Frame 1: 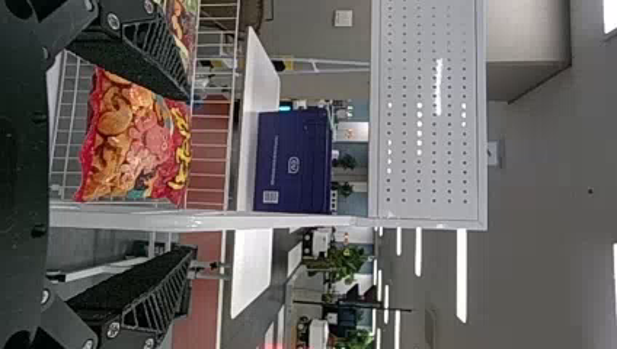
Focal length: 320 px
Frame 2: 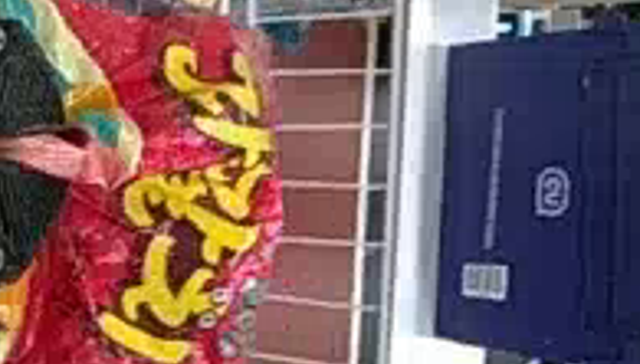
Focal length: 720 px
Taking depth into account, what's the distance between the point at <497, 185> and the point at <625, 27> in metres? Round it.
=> 0.3
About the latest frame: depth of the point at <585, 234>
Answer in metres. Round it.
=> 1.1
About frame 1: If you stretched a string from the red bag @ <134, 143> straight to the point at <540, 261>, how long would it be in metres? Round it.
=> 2.8
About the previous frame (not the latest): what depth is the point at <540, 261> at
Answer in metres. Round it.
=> 2.3
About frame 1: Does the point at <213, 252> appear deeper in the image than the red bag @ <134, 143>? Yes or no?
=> yes
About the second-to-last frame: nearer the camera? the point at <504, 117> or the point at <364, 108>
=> point at <504, 117>
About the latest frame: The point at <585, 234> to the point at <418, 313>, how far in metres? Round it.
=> 0.3
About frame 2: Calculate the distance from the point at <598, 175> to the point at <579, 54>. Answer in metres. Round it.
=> 0.2
